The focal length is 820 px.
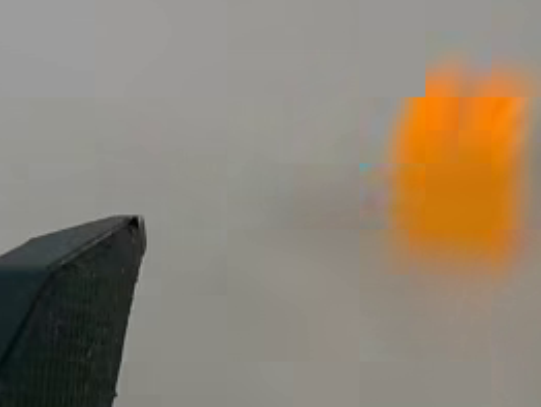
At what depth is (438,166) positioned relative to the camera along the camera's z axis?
0.199 metres

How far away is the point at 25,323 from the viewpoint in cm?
7.0

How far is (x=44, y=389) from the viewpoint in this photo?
2.86 inches

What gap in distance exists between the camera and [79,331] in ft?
0.268

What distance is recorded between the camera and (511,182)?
0.639 ft

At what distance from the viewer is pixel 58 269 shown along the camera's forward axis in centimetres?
7.8
